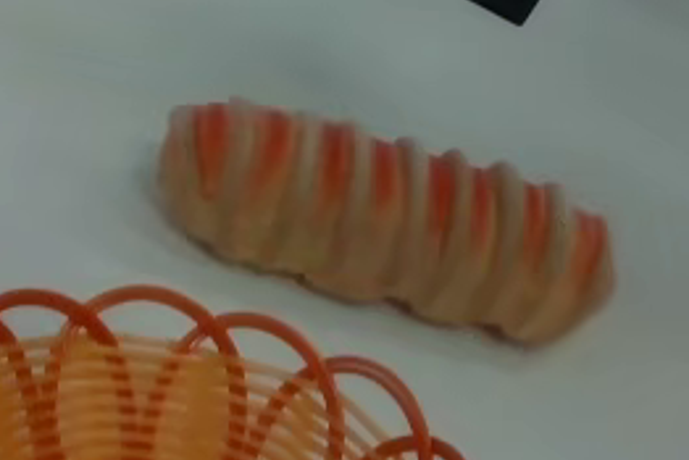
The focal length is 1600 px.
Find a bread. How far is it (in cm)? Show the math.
Location: (390, 219)
Edge pixels: (158, 162), (614, 282)
Span in pixels = √((614 − 158)² + (282 − 162)²) = 472 px
Actual span ≈ 13.7 cm
Depth = focal length × actual span ÷ span in pixels = 1600 × 13.7 ÷ 472 = 46.4 cm
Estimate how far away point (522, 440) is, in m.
0.435
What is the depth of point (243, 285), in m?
0.459
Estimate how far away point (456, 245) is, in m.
0.452
